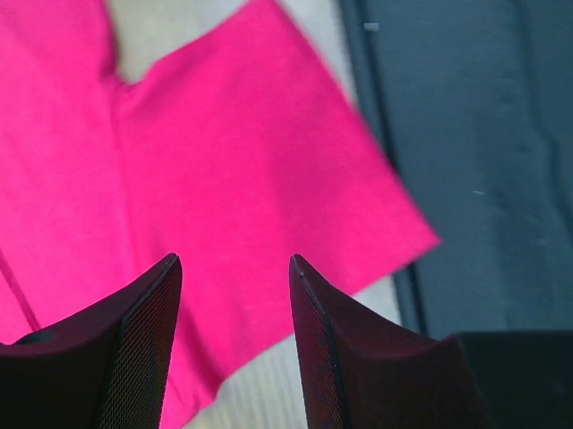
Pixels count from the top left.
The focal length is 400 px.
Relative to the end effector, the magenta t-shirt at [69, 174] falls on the left.
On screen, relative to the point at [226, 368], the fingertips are higher.
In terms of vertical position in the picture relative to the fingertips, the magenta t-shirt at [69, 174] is further up.
